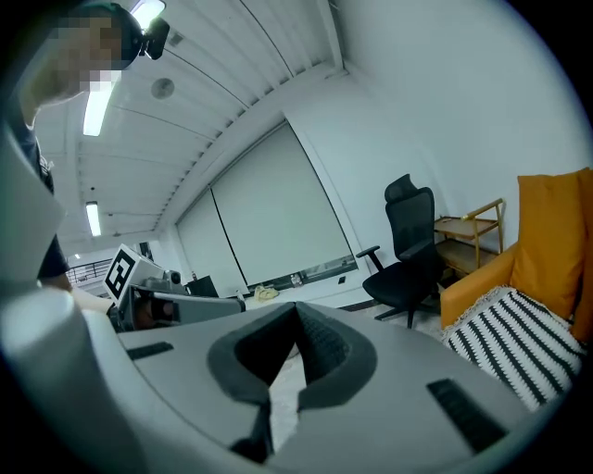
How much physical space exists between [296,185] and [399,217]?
3.828 ft

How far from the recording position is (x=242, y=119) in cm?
152.4

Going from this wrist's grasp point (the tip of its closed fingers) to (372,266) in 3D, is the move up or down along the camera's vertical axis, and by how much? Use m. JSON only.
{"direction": "down", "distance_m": 0.252}

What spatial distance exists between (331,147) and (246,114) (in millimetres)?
1286

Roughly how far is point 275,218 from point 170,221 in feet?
9.371

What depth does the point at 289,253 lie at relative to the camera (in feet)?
5.888

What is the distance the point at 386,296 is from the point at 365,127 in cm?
152.2

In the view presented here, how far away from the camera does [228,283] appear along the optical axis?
233.3 cm

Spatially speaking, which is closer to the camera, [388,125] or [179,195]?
[388,125]

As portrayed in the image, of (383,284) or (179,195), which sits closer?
(383,284)

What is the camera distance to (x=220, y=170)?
6.793ft

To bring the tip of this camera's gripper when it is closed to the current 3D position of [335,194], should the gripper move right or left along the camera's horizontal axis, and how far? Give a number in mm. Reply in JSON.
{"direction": "right", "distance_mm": 413}

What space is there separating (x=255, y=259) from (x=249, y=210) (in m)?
0.727

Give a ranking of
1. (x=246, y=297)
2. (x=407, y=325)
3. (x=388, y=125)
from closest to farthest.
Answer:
(x=407, y=325) → (x=388, y=125) → (x=246, y=297)

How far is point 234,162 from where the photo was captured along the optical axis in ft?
6.396

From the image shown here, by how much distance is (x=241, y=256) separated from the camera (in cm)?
212.5

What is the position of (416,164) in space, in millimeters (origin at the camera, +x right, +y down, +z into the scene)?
(1126, -659, 970)

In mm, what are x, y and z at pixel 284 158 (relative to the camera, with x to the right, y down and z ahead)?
(-126, -978, 1653)

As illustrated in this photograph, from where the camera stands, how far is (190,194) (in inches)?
88.00

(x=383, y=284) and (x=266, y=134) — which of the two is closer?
(x=383, y=284)

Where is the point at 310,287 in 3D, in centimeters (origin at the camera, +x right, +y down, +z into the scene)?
(20.6, 67.2, 173.3)

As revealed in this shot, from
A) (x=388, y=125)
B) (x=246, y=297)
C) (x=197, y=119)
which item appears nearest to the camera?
(x=388, y=125)

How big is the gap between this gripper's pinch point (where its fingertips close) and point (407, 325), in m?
1.327

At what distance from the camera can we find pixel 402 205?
962 mm

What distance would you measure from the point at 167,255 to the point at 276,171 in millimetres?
3623

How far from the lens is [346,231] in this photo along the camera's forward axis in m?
1.329

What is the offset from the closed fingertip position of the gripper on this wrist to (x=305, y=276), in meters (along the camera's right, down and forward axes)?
(0.149, 0.505, 1.750)
